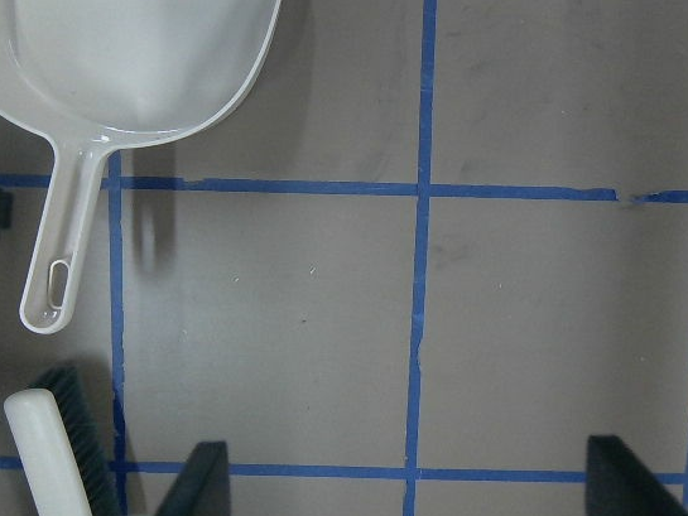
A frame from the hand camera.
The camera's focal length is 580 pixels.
Prompt: I need to know: is the surface at (278, 386) over 30 centimetres from the camera? Yes or no?
Response: Yes

Prompt: From this vantage point, how far off is the surface at (68, 433) in cm? Digits only.
Response: 46.7

Prompt: Could you check if the surface at (133, 304) is closer to the camera than 120 centimetres? Yes or no?
Response: Yes

Prompt: camera to the surface at (405, 294) distance pls
Measure in cm. Digits only.
Response: 47.4

